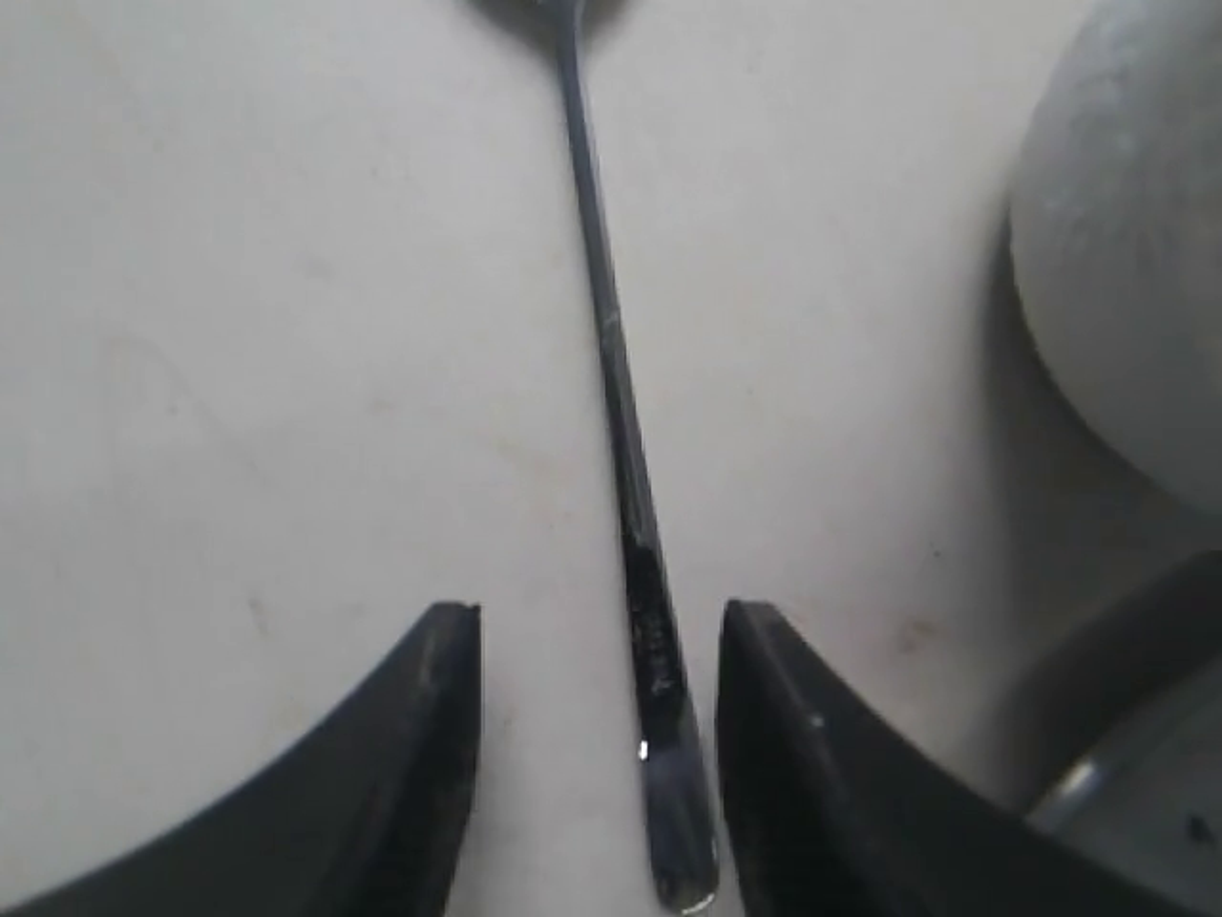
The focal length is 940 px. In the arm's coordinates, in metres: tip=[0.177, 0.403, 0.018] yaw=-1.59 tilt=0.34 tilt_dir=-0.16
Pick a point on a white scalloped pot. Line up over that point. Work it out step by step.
White scalloped pot: at (1117, 186)
Where the gripper would land: (593, 625)
Gap right in the image ≈ 0.057 m
Gap up in the image ≈ 0.059 m
Image right, in the arm's axes = (cos(yaw), sin(yaw)) = (cos(-1.59), sin(-1.59)) = (-0.019, -1.000)
Image up, in the arm's axes = (-sin(yaw), cos(yaw)) = (1.000, -0.019)
Move = gap right * image right + gap up * image up = 0.057 * (-0.019, -1.000) + 0.059 * (1.000, -0.019) = (0.058, -0.058) m
Target = tip + move = (0.177, 0.403) + (0.058, -0.058) = (0.235, 0.345) m
Length of the move = sqrt(0.058^2 + (-0.058)^2) = 0.082 m
Lined up already (within 0.02 m)? 0.082 >= 0.02, so no
